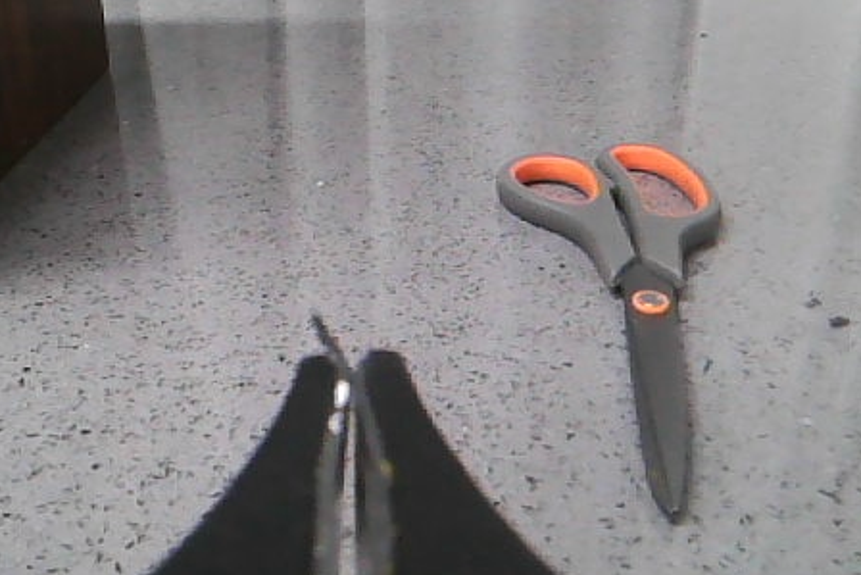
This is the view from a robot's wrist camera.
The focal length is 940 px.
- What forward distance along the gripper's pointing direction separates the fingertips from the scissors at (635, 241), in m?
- 0.19 m.
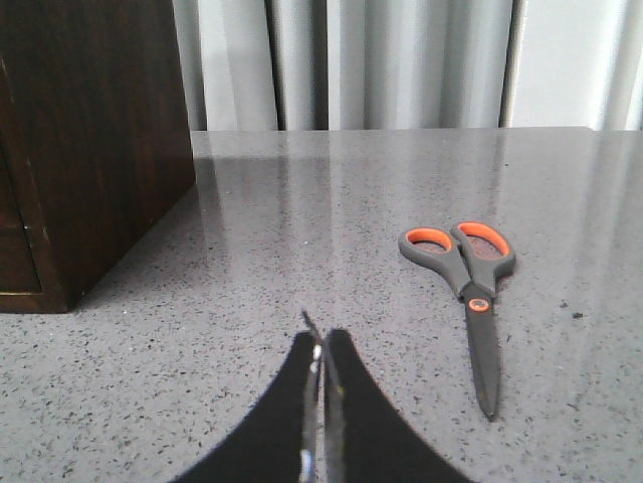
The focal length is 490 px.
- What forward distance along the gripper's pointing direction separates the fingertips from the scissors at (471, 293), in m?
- 0.16 m.
